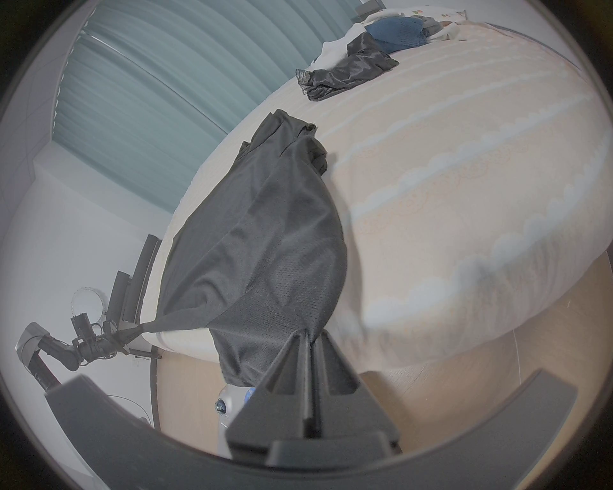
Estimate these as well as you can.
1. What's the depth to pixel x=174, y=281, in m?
approximately 0.333 m
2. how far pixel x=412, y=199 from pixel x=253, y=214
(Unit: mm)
approximately 160 mm
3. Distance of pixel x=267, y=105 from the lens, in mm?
approximately 675 mm
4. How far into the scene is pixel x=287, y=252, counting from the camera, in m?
approximately 0.131 m
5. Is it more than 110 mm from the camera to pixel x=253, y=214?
yep
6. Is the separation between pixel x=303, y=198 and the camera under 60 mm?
nope
